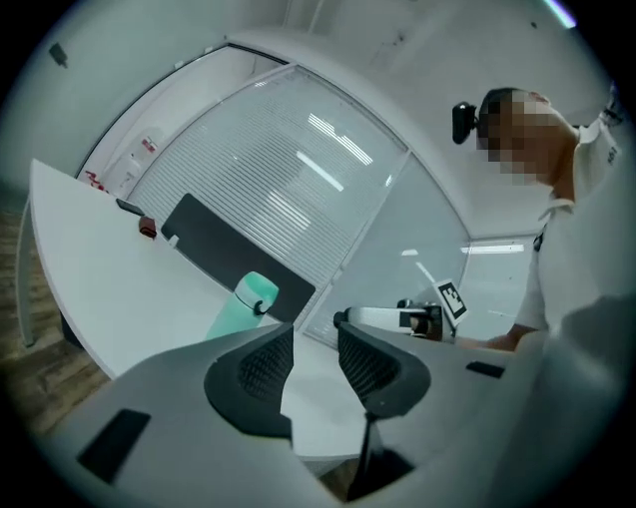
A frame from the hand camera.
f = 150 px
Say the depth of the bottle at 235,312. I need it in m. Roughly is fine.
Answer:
~0.19 meters.
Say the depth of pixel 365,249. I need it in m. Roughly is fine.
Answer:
~0.88 meters.
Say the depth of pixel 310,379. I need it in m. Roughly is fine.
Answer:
~0.40 meters.
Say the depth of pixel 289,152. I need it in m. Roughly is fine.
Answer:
~0.76 meters.
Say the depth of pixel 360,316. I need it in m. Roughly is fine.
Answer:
~0.15 meters.
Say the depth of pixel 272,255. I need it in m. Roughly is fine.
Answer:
~0.70 meters.
